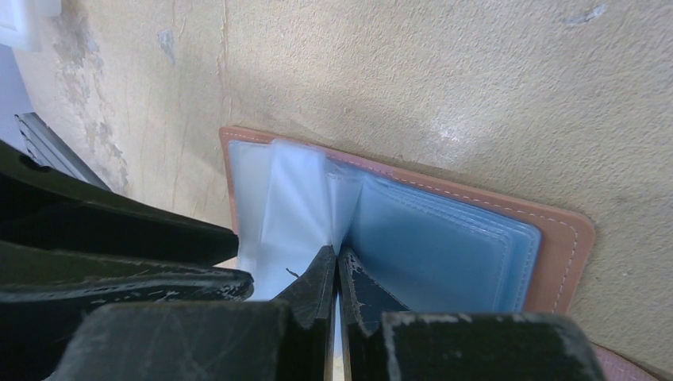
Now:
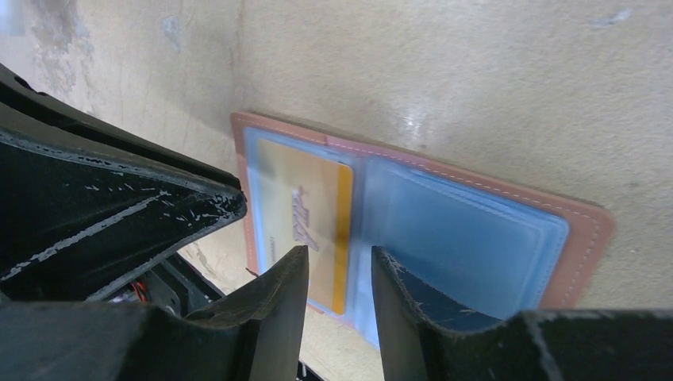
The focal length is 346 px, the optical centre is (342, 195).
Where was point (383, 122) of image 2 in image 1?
[360, 131]
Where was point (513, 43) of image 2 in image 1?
[484, 45]
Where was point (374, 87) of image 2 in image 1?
[350, 95]
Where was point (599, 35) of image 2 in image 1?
[574, 34]
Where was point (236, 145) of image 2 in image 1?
[224, 158]
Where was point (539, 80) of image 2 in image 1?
[513, 85]
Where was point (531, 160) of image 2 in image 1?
[509, 172]
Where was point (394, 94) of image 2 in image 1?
[370, 102]
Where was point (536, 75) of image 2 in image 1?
[510, 79]
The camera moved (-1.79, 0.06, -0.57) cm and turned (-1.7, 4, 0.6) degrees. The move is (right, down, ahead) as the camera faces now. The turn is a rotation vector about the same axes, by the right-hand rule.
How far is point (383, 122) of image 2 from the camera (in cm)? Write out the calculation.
In image 1: (360, 131)
Lens distortion: small
With the camera's turn undone = (360, 131) rotated by (1.7, -4, -0.6) degrees = (335, 120)
Parallax in x = 335 − 383 = -48 px
Pixels from centre = 335 − 342 = -7 px
Depth = (focal length × move right − pixels from centre × move ahead) / parallax = (346 × (-1.79) − (-7) × (-0.57)) / (-48) = (-619.34 − 3.99) / (-48) = -623.33 / (-48) = 13.0 cm
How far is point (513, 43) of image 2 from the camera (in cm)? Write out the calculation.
In image 1: (484, 45)
Lens distortion: small
With the camera's turn undone = (484, 45) rotated by (1.7, -4, -0.6) degrees = (457, 35)
Parallax in x = 457 − 513 = -56 px
Pixels from centre = 457 − 342 = 115 px
Depth = (focal length × move right − pixels from centre × move ahead) / parallax = (346 × (-1.79) − 115 × (-0.57)) / (-56) = (-619.34 − (-65.55)) / (-56) = -553.79 / (-56) = 9.9 cm
